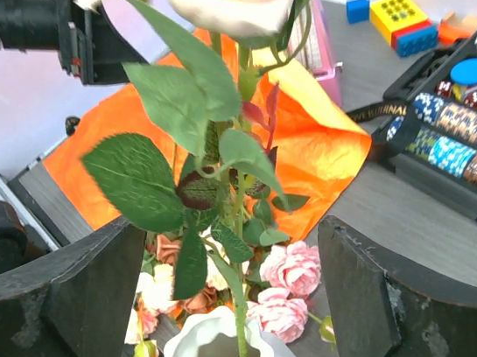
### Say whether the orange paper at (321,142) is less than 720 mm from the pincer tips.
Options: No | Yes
Yes

